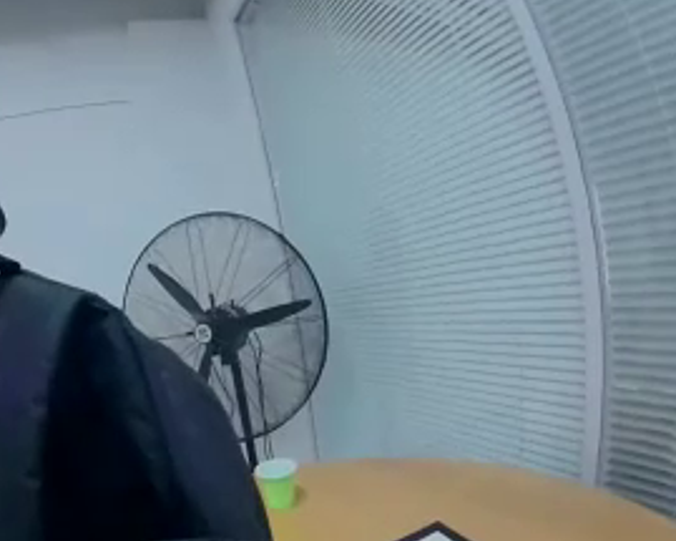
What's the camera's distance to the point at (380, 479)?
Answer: It's 66.8 centimetres away.
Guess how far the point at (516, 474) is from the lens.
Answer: It's roughly 63.5 centimetres from the lens.
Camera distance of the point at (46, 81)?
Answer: I'd estimate 134.2 centimetres.
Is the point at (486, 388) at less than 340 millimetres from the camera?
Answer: no
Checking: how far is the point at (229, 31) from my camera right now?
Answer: That's 161.8 centimetres.
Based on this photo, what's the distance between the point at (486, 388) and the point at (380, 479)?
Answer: Roughly 31.9 centimetres in a straight line.
